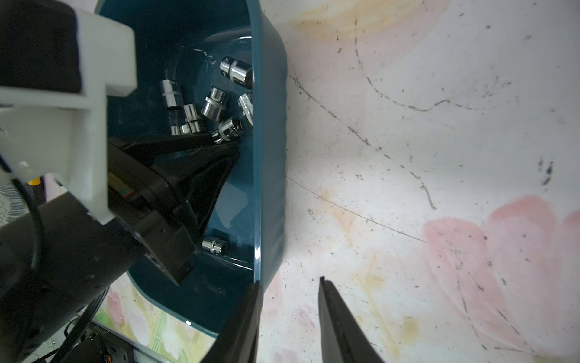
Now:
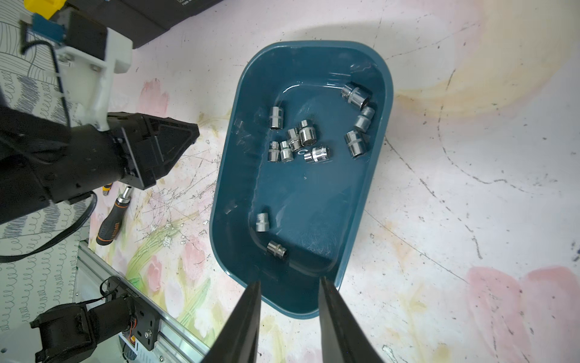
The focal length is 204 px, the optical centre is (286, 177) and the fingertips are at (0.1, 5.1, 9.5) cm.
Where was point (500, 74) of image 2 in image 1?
out of view
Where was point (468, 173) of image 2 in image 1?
[402, 103]
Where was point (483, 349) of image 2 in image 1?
[454, 314]
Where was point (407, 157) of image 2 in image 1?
[328, 103]
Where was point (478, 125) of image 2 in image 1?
[404, 33]
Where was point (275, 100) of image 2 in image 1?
[166, 72]
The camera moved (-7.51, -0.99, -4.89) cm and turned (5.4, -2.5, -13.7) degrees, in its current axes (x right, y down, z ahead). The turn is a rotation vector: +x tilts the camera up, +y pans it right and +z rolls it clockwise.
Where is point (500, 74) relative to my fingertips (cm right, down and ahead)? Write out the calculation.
In image 1: out of view, so can't triangulate
Depth by eye ≈ 17.9 cm
Right of the camera ≈ 18.9 cm
Down from the camera ≈ -8.5 cm
Offset = (right, down, depth) - fingertips = (18.9, -8.5, 17.9) - (0.1, 5.1, 9.5) = (18.8, -13.6, 8.4) cm
Would closing now pinch that exact spot? no
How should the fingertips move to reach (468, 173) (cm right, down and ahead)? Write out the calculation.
In image 1: (402, 103)
Lens distortion: small
Corrected for the turn = (402, 103) rotated by (-5.4, 2.5, 13.7) degrees = (423, 153)
Shift in x = 423 - 468 = -45 px
Pixels from centre = 423 - 286 = 137 px
Depth = (focal length * move right - pixels from centre * move ahead) / shift = (204 * (-7.51) - 137 * (-4.89)) / (-45) = (-1532.04 - (-669.93)) / (-45) = -862.11 / (-45) = 19.2 cm
Right of the camera = (x - centre x) * depth / focal length = (468 - 286) * 19.2 / 204 = 17.1 cm
Down from the camera = (y - centre y) * depth / focal length = (173 - 177) * 19.2 / 204 = -0.4 cm
Offset = (right, down, depth) - fingertips = (17.1, -0.4, 19.2) - (0.1, 5.1, 9.5) = (17.0, -5.5, 9.7) cm
Would closing now pinch that exact spot? no
